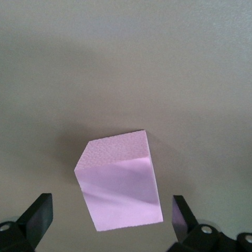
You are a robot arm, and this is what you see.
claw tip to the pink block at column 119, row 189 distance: 0.020 m
